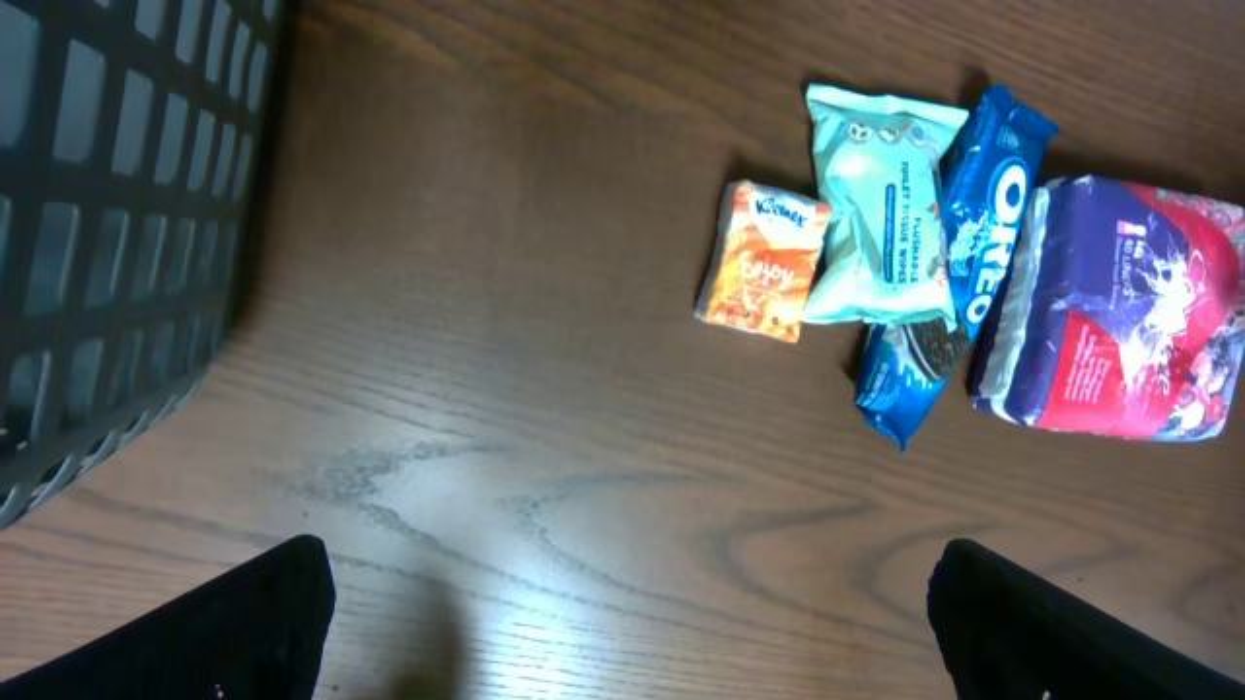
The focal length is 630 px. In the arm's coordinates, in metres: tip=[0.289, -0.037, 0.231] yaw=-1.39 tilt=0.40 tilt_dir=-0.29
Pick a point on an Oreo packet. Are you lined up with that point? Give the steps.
Oreo packet: at (915, 350)
Where the gripper would land: (538, 368)
Error right in the picture ≈ 0.196 m
Error up in the picture ≈ 0.011 m
Picture right, in the arm's axes = (cos(yaw), sin(yaw)) = (cos(-1.39), sin(-1.39)) = (0.180, -0.984)
Picture up, in the arm's axes = (-sin(yaw), cos(yaw)) = (0.984, 0.180)
Move = error right · picture right + error up · picture up = 0.196 · (0.180, -0.984) + 0.011 · (0.984, 0.180) = (0.046, -0.191) m
New position = tip + move = (0.289, -0.037) + (0.046, -0.191) = (0.335, -0.228) m
Length of the move = √(0.046² + (-0.191)²) = 0.196 m
Lined up (within 0.02 m)? 0.196 ≥ 0.02, so no
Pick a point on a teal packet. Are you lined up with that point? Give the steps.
Teal packet: at (884, 135)
Where the gripper would land: (538, 368)
Error right in the picture ≈ 0.167 m
Error up in the picture ≈ 0.119 m
Picture right, in the arm's axes = (cos(yaw), sin(yaw)) = (cos(-1.39), sin(-1.39)) = (0.180, -0.984)
Picture up, in the arm's axes = (-sin(yaw), cos(yaw)) = (0.984, 0.180)
Move = error right · picture right + error up · picture up = 0.167 · (0.180, -0.984) + 0.119 · (0.984, 0.180) = (0.147, -0.143) m
New position = tip + move = (0.289, -0.037) + (0.147, -0.143) = (0.436, -0.180) m
Length of the move = √(0.147² + (-0.143)²) = 0.205 m
Lined up (within 0.02 m)? 0.205 ≥ 0.02, so no
